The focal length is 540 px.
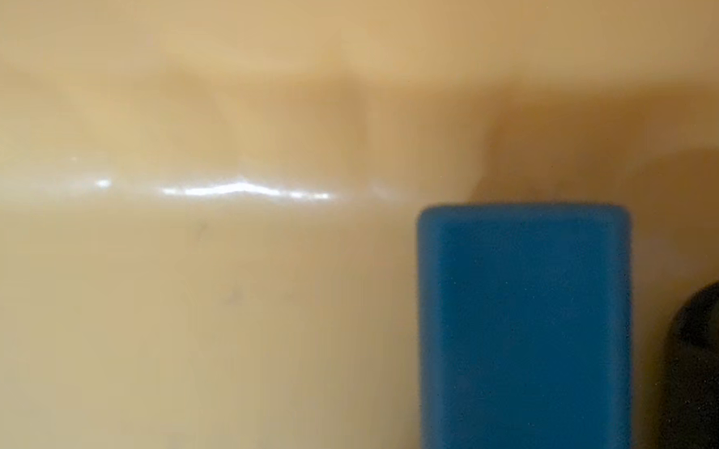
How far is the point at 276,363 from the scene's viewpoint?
0.099 metres

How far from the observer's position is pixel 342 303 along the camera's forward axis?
97 millimetres

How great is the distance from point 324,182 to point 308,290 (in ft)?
0.057

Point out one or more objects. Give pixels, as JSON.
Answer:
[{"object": "dark teal pruning pliers", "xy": [525, 404]}]

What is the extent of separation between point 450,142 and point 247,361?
49 millimetres

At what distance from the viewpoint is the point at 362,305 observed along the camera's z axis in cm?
9.7

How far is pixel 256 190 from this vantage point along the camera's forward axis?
9.7 centimetres

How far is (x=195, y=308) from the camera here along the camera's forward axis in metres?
0.099

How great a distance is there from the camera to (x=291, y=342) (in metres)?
0.098

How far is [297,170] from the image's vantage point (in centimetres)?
9.6

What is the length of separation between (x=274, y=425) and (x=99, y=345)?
30 mm

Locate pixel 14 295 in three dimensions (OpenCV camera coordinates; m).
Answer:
(-0.054, 0.012, 0.102)

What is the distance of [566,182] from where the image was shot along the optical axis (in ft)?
0.298

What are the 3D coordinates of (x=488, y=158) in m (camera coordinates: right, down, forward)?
(0.022, -0.010, 0.093)

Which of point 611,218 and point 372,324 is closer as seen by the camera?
point 611,218

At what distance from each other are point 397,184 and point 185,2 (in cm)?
4.0
